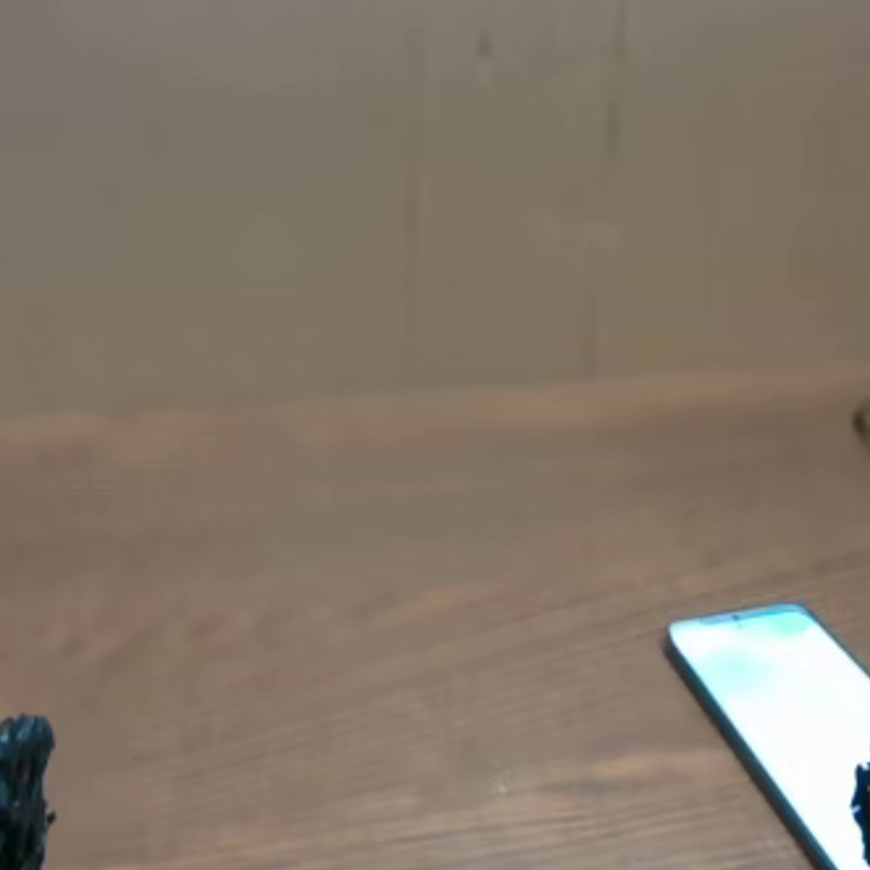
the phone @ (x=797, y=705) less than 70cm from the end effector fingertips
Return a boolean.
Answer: true
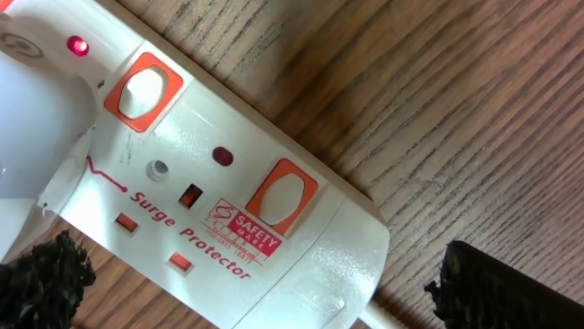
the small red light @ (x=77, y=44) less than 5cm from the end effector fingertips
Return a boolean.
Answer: false
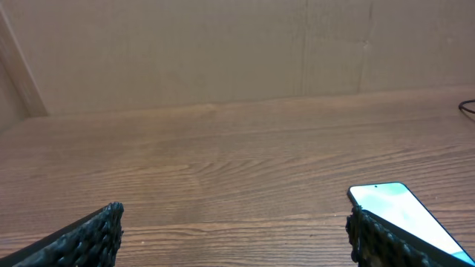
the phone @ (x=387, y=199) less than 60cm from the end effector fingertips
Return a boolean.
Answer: true
